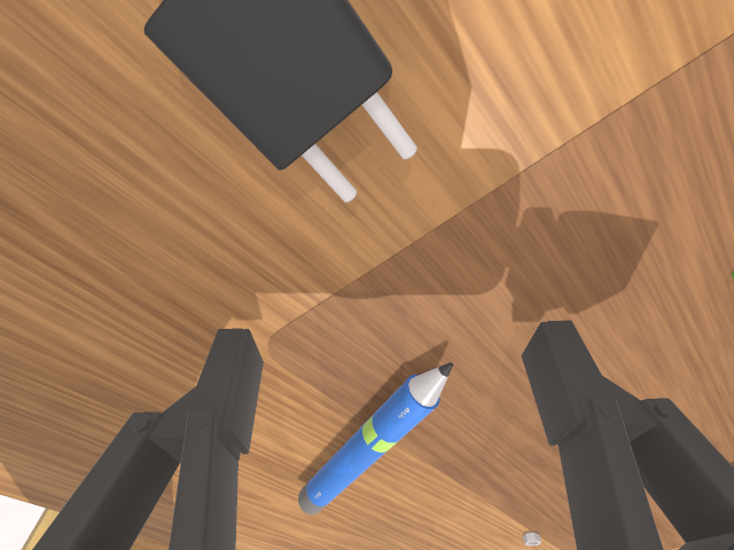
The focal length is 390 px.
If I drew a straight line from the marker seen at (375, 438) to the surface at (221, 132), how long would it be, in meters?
Roughly 0.132m

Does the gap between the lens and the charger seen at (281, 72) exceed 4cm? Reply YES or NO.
YES

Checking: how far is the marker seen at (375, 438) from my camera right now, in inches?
Roughly 6.6in

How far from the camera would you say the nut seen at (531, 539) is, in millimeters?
Roughly 269mm

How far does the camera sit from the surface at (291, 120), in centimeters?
Roughly 8.5cm

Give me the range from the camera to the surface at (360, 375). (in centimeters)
Roughly 16.3cm

